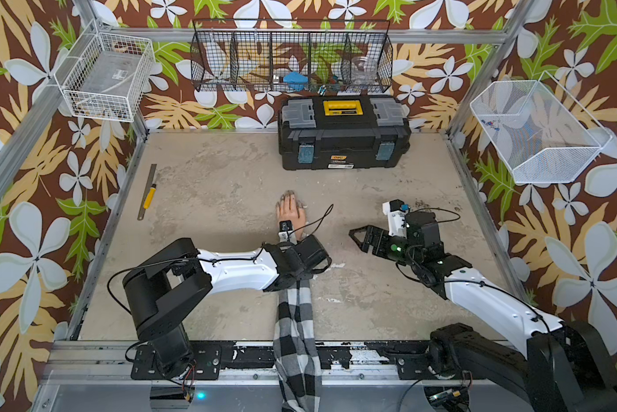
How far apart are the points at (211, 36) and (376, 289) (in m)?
0.838
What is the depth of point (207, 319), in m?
0.820
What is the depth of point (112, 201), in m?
1.080
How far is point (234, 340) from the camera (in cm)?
79.3
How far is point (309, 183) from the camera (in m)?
1.088
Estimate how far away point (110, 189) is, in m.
1.045
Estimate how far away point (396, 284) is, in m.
0.871
